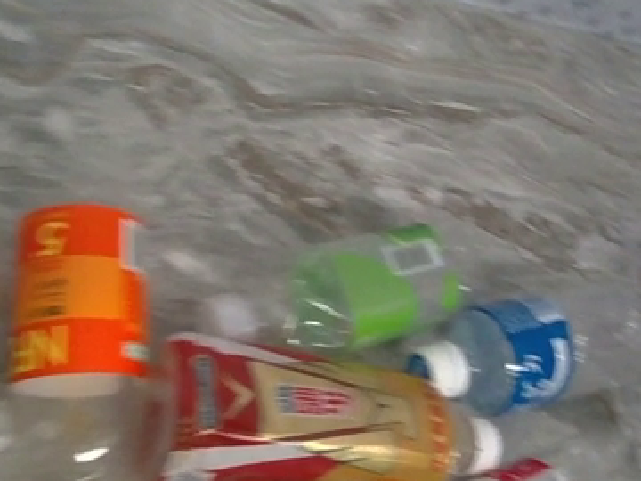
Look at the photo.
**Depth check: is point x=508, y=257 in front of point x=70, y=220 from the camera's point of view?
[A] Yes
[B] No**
[B] No

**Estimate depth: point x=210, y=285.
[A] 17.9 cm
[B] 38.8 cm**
[B] 38.8 cm

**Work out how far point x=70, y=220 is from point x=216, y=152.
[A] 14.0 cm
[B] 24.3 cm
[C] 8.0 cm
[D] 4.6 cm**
[A] 14.0 cm

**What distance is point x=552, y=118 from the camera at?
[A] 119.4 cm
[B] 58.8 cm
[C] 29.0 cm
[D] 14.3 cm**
[B] 58.8 cm

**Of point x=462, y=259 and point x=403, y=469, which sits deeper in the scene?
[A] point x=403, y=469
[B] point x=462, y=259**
[B] point x=462, y=259

